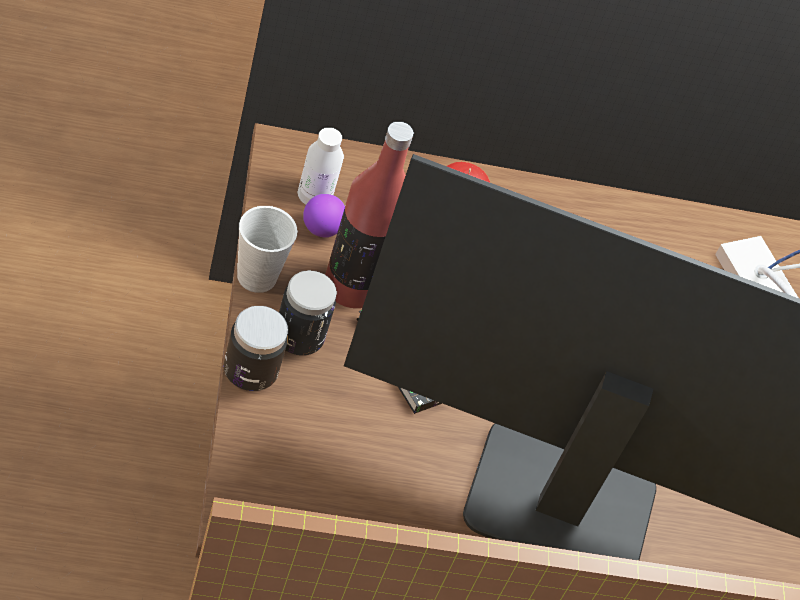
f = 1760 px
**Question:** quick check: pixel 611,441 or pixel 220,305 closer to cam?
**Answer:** pixel 611,441

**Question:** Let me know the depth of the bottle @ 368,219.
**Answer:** roughly 2.12 m

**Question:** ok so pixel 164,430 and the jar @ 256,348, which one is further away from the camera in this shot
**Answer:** pixel 164,430

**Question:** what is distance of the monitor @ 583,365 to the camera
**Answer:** roughly 1.94 m

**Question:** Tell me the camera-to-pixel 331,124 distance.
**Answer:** roughly 2.72 m

